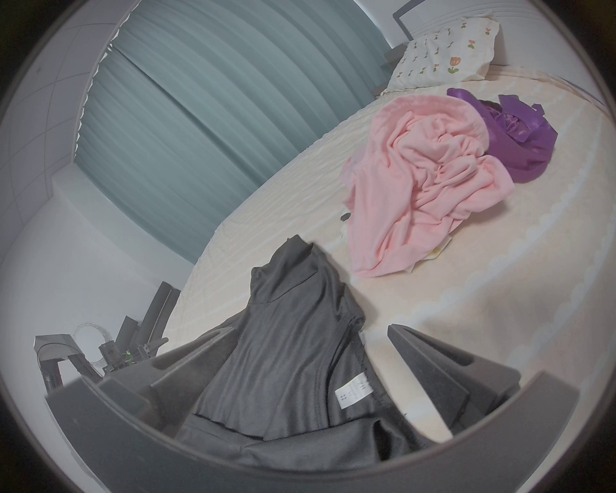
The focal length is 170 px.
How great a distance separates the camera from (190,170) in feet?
4.300

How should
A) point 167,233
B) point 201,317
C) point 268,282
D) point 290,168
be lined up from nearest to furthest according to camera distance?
point 268,282, point 201,317, point 290,168, point 167,233

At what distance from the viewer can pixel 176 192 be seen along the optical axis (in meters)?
1.448

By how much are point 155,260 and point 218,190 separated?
1.431 m

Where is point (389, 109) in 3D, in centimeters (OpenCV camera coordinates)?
(9.7, -16.3, 15.1)

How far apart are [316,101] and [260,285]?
136.5 cm

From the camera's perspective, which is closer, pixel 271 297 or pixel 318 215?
pixel 271 297

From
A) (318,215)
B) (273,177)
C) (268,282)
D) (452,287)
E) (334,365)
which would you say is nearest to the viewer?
(452,287)

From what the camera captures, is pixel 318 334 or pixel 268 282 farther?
pixel 268 282

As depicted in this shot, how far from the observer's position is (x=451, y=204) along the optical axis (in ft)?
0.406

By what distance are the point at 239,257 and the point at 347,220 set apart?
406 mm

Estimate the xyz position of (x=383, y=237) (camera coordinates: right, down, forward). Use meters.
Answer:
(0.075, -0.009, 0.156)

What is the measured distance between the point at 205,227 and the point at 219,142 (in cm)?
101.2

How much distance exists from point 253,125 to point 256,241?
115.6 centimetres

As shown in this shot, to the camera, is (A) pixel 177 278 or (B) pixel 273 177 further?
(A) pixel 177 278

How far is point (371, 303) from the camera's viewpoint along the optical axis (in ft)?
0.554

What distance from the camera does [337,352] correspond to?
144 millimetres

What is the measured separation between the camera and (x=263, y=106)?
1.010m

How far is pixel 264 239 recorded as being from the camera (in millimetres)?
468

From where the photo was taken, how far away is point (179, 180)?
1.364m

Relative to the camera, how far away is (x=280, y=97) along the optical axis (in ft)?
3.192

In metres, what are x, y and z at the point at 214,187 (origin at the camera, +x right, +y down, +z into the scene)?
(-0.919, -0.584, 1.450)

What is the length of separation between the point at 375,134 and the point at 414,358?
217 millimetres
